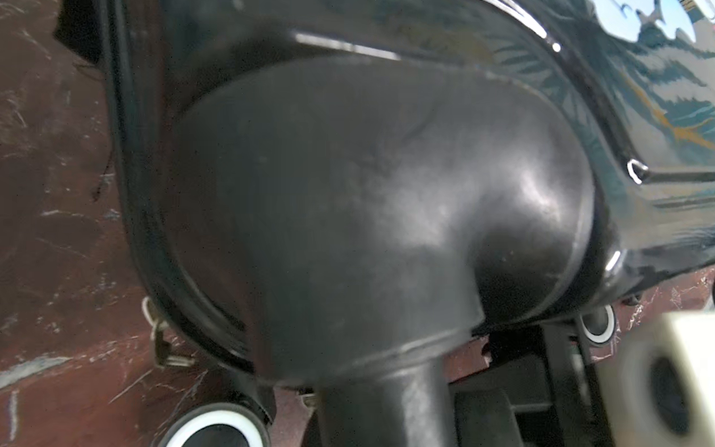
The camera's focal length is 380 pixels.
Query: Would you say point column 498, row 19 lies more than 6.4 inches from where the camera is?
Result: nope
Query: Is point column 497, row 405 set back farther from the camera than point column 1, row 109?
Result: nope
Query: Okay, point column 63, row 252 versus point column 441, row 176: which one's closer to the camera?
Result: Point column 63, row 252 and point column 441, row 176 differ in depth, and the closer of them is point column 441, row 176.
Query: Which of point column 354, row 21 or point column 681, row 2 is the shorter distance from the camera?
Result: Comparing point column 354, row 21 and point column 681, row 2, the smaller distance from the camera belongs to point column 354, row 21.
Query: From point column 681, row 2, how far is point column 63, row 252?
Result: The 3D distance between point column 681, row 2 and point column 63, row 252 comes to 12.7 inches.
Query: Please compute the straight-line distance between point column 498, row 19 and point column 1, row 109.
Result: Going straight from point column 498, row 19 to point column 1, row 109 covers 11.3 inches.
